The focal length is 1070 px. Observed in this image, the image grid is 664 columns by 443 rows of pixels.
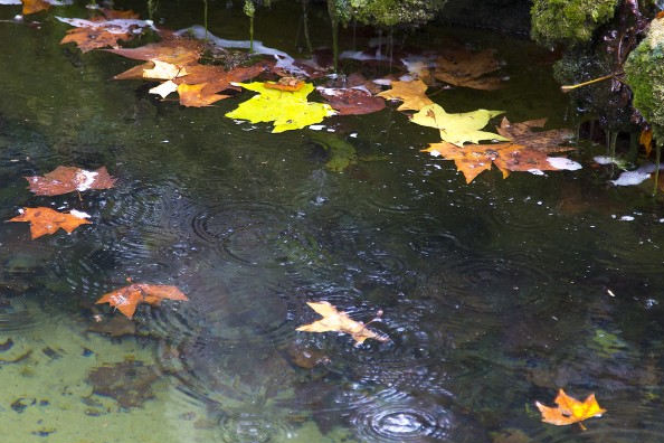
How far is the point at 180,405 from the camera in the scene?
299 centimetres

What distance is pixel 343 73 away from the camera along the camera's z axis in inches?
185

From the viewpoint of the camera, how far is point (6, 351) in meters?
3.15

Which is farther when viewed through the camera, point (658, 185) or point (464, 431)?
point (658, 185)

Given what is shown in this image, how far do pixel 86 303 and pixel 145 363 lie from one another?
1.14 feet

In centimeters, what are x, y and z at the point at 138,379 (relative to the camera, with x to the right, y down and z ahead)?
(-55, 45, 307)

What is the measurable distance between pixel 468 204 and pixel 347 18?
3.39 ft

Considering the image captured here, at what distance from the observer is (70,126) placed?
426 centimetres

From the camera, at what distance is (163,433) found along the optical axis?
2.90 meters

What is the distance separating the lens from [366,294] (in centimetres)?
344

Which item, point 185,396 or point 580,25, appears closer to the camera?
point 185,396

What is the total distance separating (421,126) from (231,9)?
136 centimetres

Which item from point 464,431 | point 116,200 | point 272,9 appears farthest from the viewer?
point 272,9

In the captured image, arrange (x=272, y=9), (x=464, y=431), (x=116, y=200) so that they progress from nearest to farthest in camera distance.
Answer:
(x=464, y=431), (x=116, y=200), (x=272, y=9)

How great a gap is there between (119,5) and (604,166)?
2.52m

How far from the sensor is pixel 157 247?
3.61 meters

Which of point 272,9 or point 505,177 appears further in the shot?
point 272,9

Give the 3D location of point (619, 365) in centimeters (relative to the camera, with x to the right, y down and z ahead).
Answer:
(85, 42, 320)

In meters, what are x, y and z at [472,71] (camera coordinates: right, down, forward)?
(0.61, -0.66, 4.66)

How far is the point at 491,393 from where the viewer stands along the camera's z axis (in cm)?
308

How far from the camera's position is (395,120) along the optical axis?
4.39 metres

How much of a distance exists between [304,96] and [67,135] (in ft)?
3.24

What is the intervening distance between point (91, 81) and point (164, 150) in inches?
26.9
